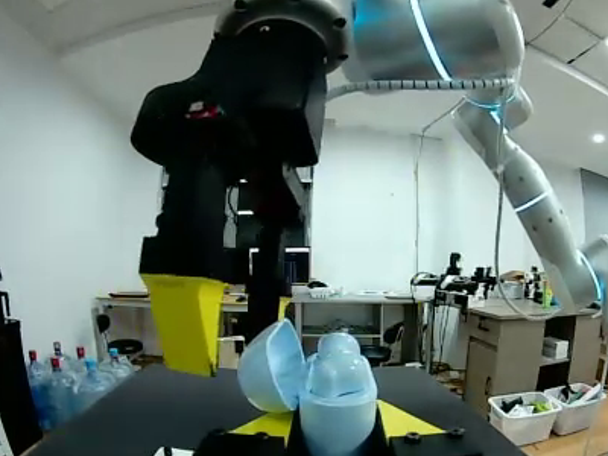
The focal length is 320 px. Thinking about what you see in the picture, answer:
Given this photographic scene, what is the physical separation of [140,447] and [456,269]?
2.25 metres

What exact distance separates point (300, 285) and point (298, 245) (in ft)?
1.43

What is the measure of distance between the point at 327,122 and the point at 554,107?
219.8cm

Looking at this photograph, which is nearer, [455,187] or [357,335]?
[357,335]

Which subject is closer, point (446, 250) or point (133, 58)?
point (133, 58)

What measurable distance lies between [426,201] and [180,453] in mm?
3112

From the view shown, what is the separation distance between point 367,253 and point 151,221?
226.8 cm

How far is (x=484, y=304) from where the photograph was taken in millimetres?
1839

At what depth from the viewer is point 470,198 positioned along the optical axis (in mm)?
2877

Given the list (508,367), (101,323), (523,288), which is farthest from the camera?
(523,288)

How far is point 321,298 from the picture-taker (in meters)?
2.40

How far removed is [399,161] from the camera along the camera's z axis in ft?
10.23

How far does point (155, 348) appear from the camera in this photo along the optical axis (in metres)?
2.78

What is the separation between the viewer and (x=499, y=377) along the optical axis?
142.8 centimetres

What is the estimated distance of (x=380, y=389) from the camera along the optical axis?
0.56 metres

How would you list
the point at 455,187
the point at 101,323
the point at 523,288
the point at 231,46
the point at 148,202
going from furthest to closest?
the point at 148,202 → the point at 455,187 → the point at 523,288 → the point at 101,323 → the point at 231,46

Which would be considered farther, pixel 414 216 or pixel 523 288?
pixel 414 216

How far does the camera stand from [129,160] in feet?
9.60

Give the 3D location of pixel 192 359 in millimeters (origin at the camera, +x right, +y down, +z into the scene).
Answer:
(-41, 45, 102)

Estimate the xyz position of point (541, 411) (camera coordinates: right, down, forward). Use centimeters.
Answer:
(127.3, 93.3, 114.7)

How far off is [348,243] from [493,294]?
1399mm

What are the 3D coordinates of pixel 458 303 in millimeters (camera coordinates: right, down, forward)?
(1061, 495, 1978)

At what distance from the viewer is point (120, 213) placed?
9.147 feet
